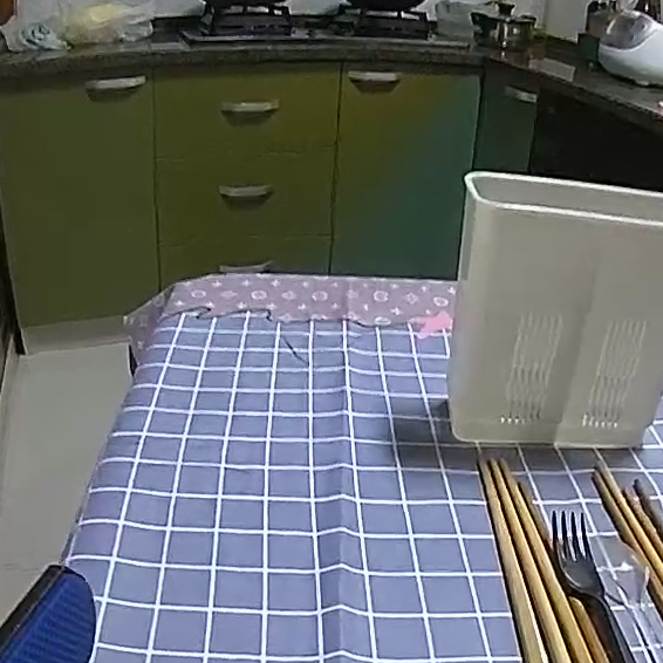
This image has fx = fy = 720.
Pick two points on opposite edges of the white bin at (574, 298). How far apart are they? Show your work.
True size: about 16.8 cm
Edge pixels: (568, 445), (592, 184)
Size in pixels = sqrt((592 - 568)^2 + (445 - 184)^2) = 262 px
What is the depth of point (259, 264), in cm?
194.0
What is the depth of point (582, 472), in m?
0.443
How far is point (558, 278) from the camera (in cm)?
39.6
